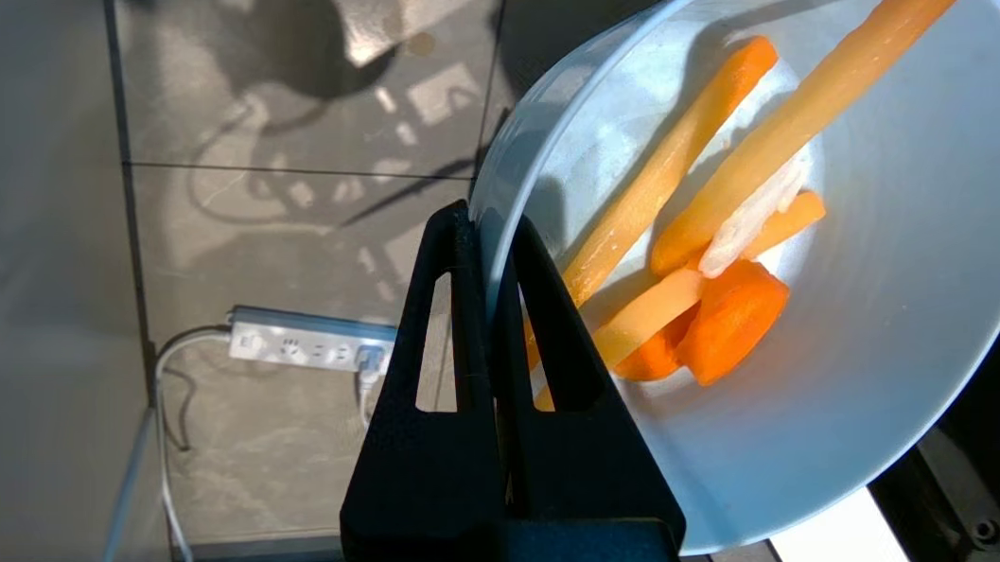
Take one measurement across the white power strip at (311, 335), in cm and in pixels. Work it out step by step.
True span ~ 6.3 cm
Edge pixels: (308, 366), (314, 315)
Span in the image = sqrt((314 - 308)**2 + (366 - 315)**2) = 51 px
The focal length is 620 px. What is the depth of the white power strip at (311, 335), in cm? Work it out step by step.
Distance from the camera = focal length * true span / span in the image = 620 * 6.3 / 51 = 76.6 cm
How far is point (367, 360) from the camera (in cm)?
75.5
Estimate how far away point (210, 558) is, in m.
0.947
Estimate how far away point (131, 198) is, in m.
0.657
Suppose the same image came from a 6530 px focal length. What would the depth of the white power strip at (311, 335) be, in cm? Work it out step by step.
Distance from the camera = focal length * true span / span in the image = 6530 * 6.3 / 51 = 806.6 cm
